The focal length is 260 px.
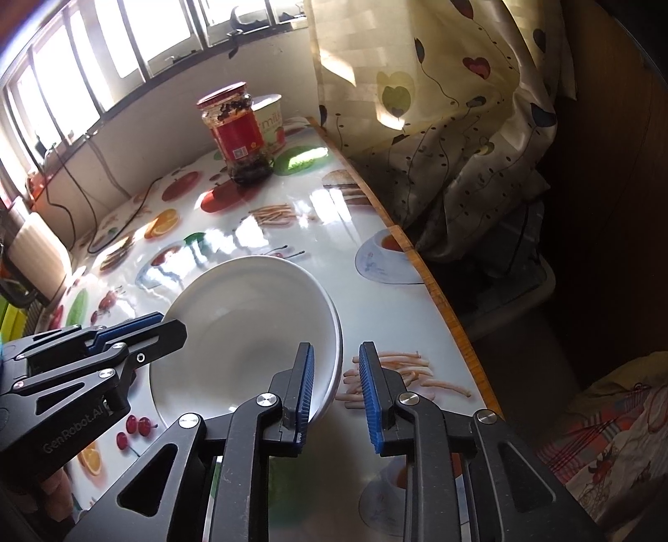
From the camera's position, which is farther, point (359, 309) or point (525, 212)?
point (525, 212)

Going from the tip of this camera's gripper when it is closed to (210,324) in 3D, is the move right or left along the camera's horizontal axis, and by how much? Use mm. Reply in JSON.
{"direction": "left", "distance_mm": 77}

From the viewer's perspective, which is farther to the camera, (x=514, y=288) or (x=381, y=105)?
(x=514, y=288)

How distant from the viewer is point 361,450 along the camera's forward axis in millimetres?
126

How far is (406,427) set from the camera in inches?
2.65

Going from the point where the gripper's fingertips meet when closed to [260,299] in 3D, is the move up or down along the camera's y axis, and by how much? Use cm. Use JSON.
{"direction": "up", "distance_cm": 2.6}

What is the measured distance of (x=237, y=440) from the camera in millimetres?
58

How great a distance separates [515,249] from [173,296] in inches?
22.81

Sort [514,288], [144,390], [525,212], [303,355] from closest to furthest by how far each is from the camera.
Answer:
[303,355]
[144,390]
[525,212]
[514,288]

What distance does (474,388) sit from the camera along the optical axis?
0.131m

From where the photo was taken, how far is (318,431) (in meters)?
0.137

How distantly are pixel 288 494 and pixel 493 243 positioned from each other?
0.521 meters

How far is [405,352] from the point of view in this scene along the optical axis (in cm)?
15.4

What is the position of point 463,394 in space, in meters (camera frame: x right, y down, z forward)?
(0.079, 0.068, 0.131)

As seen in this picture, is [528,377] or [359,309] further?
[528,377]

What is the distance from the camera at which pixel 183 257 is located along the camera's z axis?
25.5cm

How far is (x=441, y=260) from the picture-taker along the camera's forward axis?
0.426 m

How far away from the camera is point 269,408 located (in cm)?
7.2

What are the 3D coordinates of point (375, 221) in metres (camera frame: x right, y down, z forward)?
(0.038, -0.055, 0.225)

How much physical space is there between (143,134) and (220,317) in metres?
0.538

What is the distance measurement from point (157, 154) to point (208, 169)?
194 millimetres

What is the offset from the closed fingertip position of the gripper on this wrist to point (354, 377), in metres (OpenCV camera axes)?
(0.012, 0.023, 0.023)

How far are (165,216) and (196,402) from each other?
1.070ft

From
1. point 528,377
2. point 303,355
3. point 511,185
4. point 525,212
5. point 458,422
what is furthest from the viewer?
point 528,377

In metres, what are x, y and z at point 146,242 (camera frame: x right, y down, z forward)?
(-0.274, -0.060, 0.298)

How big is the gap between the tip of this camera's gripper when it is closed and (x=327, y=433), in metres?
0.055

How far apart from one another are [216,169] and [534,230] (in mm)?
635
